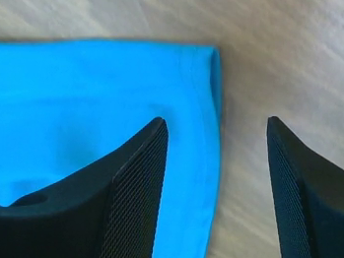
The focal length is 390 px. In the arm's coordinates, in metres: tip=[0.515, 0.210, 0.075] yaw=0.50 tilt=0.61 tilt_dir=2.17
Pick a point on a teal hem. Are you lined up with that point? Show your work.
Teal hem: pixel (60, 45)
Where the gripper would land if it went straight down: (226, 89)
Offset right in the image: about -0.082 m
Offset up in the image: about 0.023 m
Image right, in the arm's axes = (cos(yaw), sin(yaw)) = (cos(0.50), sin(0.50)) = (0.878, 0.479)
Image up, in the arm's axes = (-sin(yaw), cos(yaw)) = (-0.479, 0.878)
Move = offset right * image right + offset up * image up = -0.082 * (0.878, 0.479) + 0.023 * (-0.479, 0.878) = (-0.083, -0.019) m
New position = tip + move = (0.515, 0.210) + (-0.083, -0.019) = (0.432, 0.191) m
Distance to move = sqrt((-0.083)^2 + (-0.019)^2) = 0.085 m
Lined up (within 0.02 m)? 0.085 >= 0.02, so no
